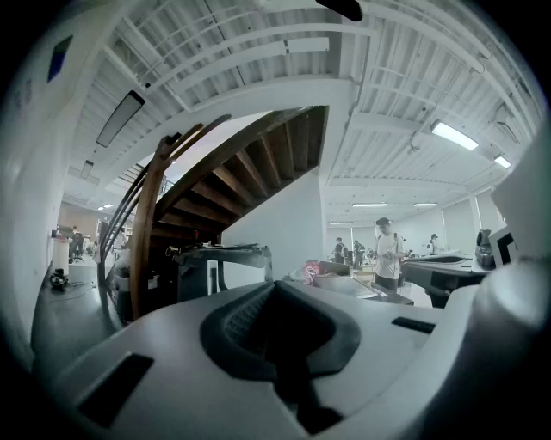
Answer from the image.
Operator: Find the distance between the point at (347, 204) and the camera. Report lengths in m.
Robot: The camera is 4.38 m from the point at (347, 204).
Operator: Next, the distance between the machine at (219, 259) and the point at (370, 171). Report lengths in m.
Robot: roughly 3.52 m
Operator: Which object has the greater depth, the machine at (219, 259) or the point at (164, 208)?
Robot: I'd go with the point at (164, 208).
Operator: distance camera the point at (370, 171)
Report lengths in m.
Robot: 2.66 m from the camera.
